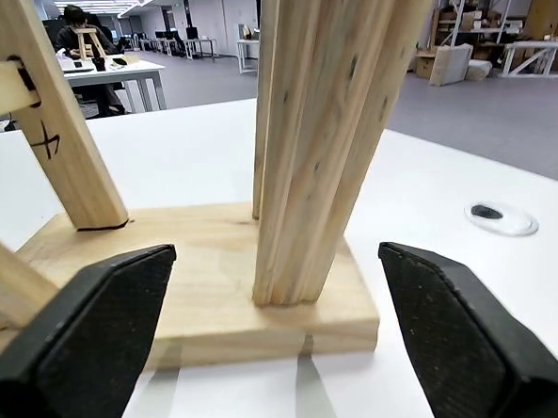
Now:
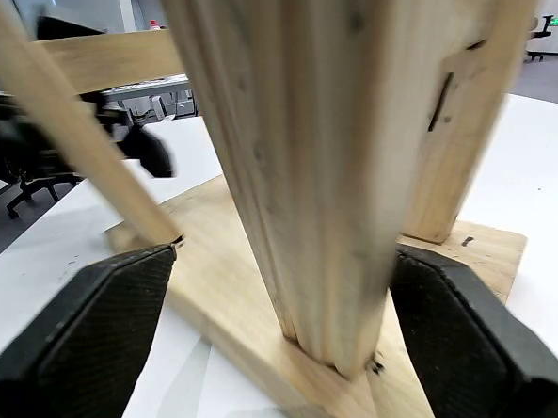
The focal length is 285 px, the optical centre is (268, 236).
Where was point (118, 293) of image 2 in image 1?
on the gripper
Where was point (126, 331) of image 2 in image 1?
on the gripper
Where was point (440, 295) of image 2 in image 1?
on the gripper
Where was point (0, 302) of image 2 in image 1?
out of view
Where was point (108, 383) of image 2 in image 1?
on the gripper
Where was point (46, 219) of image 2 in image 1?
out of view
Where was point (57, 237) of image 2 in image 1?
out of view
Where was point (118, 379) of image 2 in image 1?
on the gripper
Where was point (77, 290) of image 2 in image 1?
on the gripper
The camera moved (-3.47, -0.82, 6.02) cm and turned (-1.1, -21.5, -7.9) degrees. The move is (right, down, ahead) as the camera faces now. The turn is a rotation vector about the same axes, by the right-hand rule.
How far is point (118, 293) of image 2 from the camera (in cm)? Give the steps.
In image 1: it moves with the camera, so can't triangulate
Depth by eye ≈ 6.8 cm
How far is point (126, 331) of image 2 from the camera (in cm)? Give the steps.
In image 1: it moves with the camera, so can't triangulate
Depth by eye ≈ 7.1 cm
